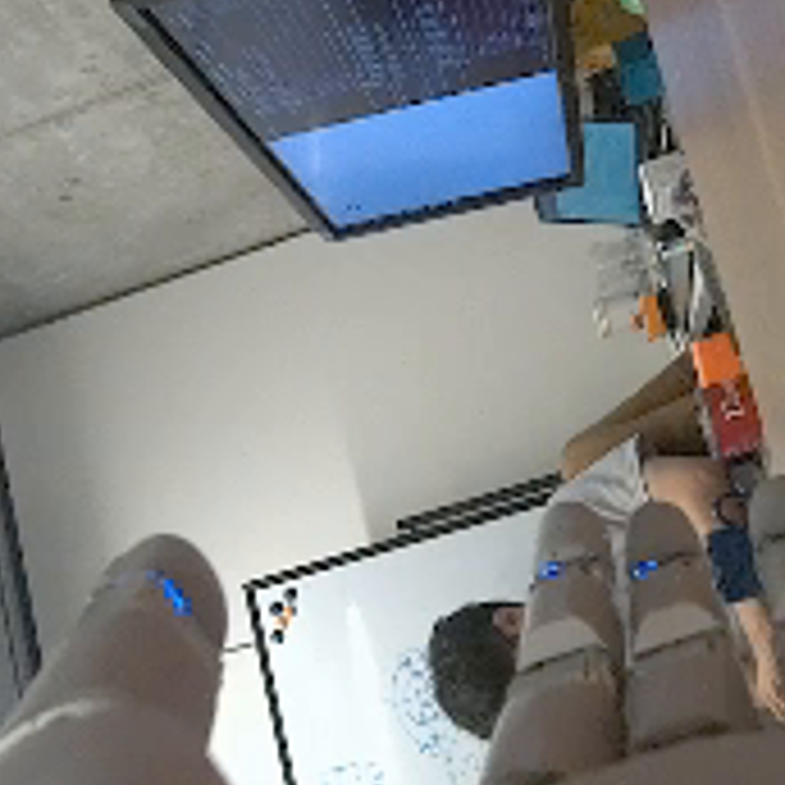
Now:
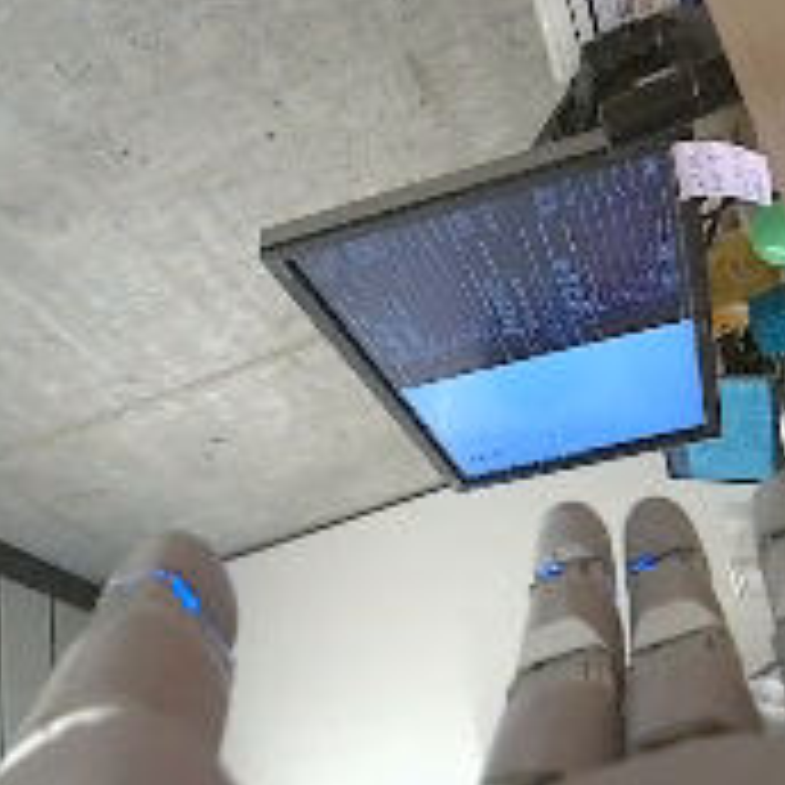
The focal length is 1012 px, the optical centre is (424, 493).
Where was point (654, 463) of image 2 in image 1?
[525, 202]
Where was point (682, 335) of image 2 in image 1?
[547, 86]
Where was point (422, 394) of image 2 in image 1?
[289, 145]
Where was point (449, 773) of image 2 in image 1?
[328, 509]
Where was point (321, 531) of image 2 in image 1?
[188, 276]
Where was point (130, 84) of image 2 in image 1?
out of view
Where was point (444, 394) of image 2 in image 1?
[313, 146]
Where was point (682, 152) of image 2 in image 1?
out of view
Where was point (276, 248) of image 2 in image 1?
out of view
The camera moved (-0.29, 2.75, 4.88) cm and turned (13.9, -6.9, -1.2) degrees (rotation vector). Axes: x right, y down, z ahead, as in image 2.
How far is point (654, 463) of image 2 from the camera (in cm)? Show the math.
Match in image 1: (525, 202)
Lens distortion: small, but non-square pixels can throw off triangulation
Estimated depth ≈ 241.1 cm
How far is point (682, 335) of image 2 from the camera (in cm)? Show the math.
Match in image 1: (547, 86)
Lens distortion: small, but non-square pixels can throw off triangulation
Estimated depth ≈ 110.5 cm
